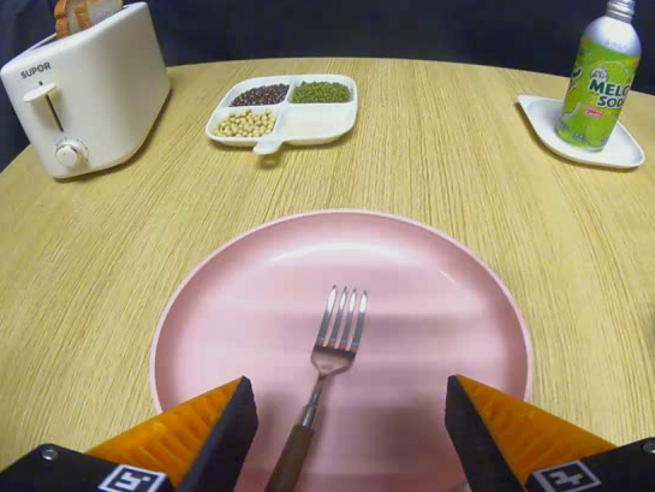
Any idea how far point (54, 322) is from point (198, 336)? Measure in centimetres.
12.7 cm
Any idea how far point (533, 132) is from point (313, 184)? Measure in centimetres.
24.0 cm
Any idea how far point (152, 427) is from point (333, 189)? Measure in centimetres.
24.1 cm
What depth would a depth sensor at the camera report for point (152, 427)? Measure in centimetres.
10.5 cm
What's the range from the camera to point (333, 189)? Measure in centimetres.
30.6 cm
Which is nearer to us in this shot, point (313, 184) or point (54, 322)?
point (54, 322)
